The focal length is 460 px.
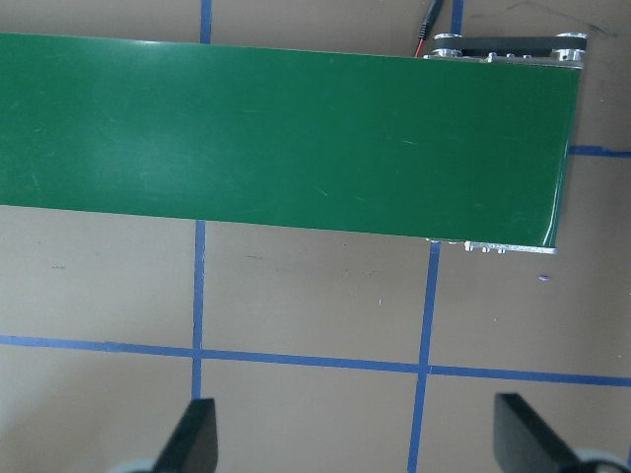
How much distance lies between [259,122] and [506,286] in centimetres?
29.8

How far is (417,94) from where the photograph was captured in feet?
1.263

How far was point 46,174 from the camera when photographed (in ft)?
1.331

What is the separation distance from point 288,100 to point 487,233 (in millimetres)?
208

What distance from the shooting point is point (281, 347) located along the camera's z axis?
49.2cm

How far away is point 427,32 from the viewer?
0.436 metres

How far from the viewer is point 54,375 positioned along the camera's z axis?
50.7 cm

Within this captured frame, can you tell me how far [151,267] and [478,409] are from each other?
384 mm

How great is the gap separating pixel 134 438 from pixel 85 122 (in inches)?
13.72

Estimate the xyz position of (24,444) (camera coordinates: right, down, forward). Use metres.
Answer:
(-0.341, 0.242, 0.522)

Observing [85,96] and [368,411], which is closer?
[85,96]

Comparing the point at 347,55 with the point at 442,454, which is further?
the point at 442,454

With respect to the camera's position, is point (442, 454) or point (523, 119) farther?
point (442, 454)

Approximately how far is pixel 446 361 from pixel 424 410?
0.200 ft

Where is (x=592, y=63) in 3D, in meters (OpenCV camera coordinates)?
(0.262, -0.166, 0.437)

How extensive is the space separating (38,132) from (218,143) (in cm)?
16.0

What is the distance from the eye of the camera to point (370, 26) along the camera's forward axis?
43.9cm

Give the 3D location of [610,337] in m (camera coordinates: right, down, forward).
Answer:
(0.306, 0.107, 0.477)

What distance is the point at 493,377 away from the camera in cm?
48.8

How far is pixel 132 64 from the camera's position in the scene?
1.278 feet

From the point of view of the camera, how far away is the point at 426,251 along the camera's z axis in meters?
0.470
